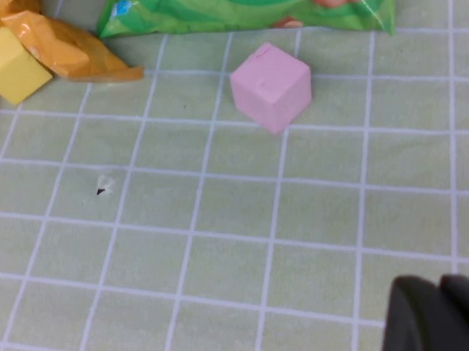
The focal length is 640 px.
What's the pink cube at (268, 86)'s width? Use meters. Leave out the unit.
0.048
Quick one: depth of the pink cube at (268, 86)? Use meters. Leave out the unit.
0.379
